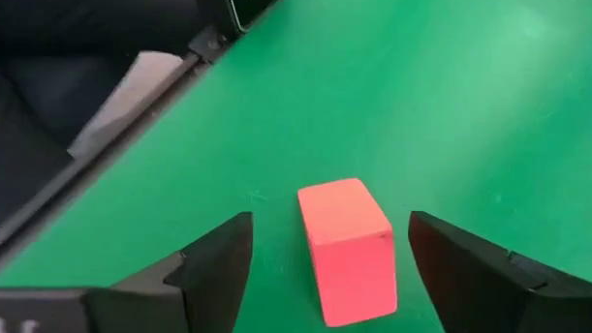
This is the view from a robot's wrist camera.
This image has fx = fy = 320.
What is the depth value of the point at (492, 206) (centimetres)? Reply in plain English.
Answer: The distance from the camera to the point at (492, 206) is 14 centimetres.
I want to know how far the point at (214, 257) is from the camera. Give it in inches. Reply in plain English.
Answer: From the viewpoint of this photo, the point at (214, 257) is 3 inches away.
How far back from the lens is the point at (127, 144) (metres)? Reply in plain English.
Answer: The distance from the camera to the point at (127, 144) is 0.15 metres.
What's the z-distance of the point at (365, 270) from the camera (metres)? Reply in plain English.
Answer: The point at (365, 270) appears at a camera distance of 0.11 metres.
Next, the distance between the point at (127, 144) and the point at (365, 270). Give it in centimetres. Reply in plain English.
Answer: The real-world distance between the point at (127, 144) and the point at (365, 270) is approximately 12 centimetres.
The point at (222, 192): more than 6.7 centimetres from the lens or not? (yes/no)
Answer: Yes
